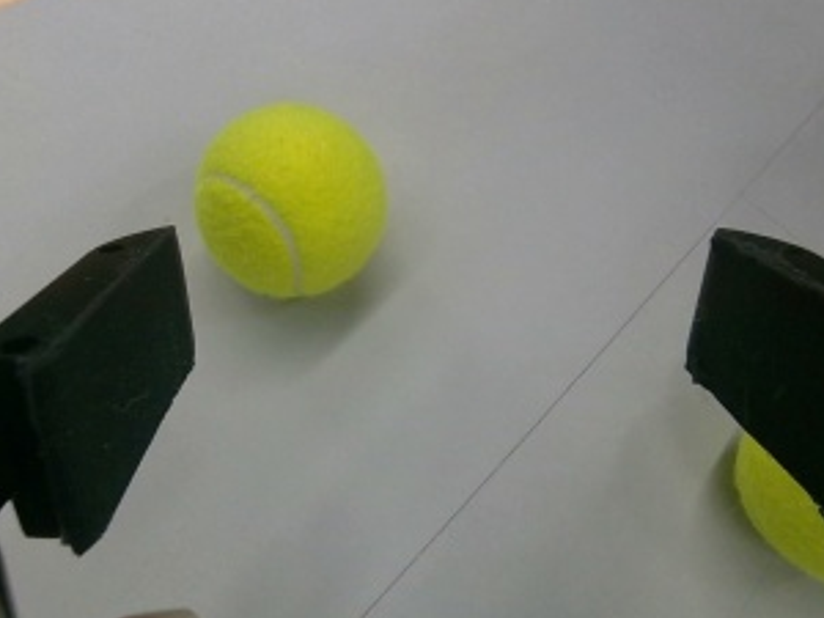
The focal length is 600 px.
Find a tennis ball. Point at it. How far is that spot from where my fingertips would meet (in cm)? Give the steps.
Where the fingertips would meet: pixel (430, 284), depth ≈ 10.8 cm
Tennis ball: pixel (292, 193), depth ≈ 17.9 cm
Ahead = object depth − fingertip depth = 17.9 − 10.8 = 7.1 cm
Right of the fingertips ≈ -3.8 cm
Down from the fingertips ≈ -3.1 cm
Straight-line distance = √(ahead² + right² + down²) = √(7.1² + (-3.8)² + (-3.1)²) = 8.6 cm
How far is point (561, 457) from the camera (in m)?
0.22
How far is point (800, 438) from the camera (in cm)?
7.8
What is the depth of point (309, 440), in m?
0.21
